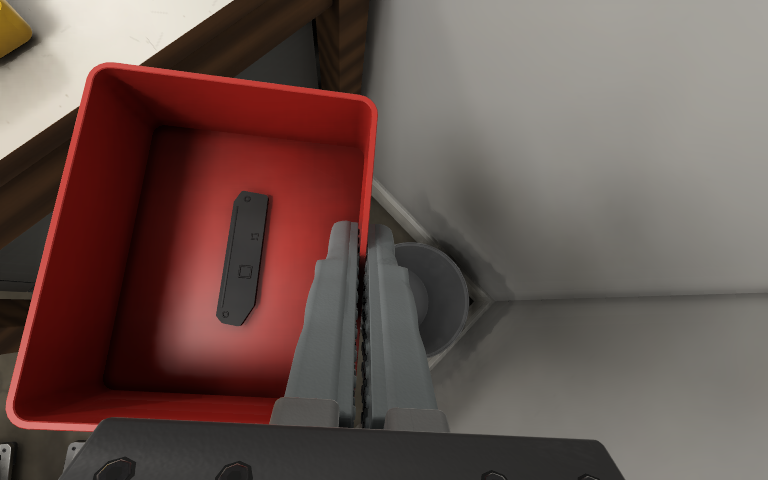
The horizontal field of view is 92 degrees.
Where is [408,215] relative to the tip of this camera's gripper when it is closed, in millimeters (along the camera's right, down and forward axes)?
(74, -64, 803)

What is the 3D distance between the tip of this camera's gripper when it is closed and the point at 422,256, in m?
0.70

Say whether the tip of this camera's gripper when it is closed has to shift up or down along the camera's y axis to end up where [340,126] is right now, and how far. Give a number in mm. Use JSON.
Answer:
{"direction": "up", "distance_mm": 53}

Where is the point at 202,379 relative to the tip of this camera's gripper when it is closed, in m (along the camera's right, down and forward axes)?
(-0.071, 0.063, -0.001)

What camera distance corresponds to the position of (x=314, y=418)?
6.9cm

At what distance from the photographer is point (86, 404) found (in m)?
0.14

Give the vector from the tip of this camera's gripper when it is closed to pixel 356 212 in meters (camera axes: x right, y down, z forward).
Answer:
(-0.004, -0.014, 0.021)

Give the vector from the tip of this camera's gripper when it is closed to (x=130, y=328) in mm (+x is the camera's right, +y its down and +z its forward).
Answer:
(-103, 40, -1)

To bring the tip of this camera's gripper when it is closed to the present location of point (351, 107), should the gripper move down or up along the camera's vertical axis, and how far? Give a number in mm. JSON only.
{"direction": "up", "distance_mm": 55}

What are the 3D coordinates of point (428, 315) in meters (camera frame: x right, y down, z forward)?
(0.120, 0.203, 1.004)

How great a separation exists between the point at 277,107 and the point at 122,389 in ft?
0.46

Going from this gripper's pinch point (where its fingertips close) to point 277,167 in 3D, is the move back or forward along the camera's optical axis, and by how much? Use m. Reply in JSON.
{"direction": "forward", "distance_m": 0.020}

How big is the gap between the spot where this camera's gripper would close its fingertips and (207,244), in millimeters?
74

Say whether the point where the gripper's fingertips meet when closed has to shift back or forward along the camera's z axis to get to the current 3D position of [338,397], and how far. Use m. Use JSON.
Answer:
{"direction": "back", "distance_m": 0.090}

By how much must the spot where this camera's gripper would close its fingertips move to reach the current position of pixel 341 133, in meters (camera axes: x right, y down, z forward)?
(-0.010, -0.051, 0.013)

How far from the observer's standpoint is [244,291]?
17.3 cm

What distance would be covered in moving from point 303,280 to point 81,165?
9.6 cm

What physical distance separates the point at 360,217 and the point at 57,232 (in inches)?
4.35

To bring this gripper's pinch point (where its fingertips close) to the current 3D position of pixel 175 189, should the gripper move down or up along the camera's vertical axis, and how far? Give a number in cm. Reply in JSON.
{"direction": "up", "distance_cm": 2.4}

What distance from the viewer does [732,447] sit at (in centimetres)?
26.6
